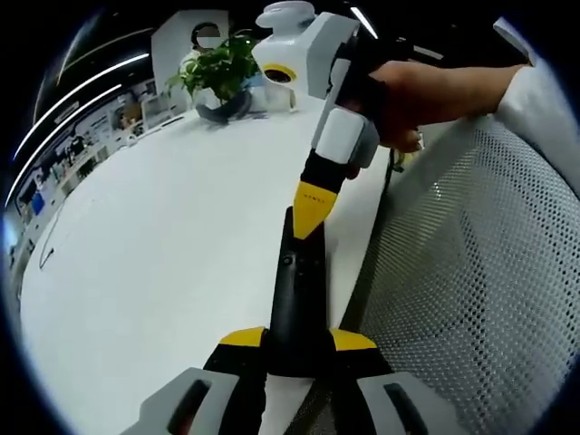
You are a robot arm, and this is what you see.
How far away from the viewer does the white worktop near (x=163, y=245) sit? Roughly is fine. It's about 17 cm away.
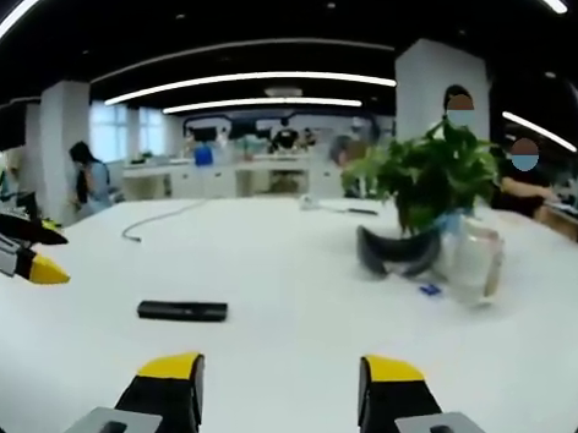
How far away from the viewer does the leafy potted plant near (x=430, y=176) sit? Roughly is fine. It's about 45 cm away.
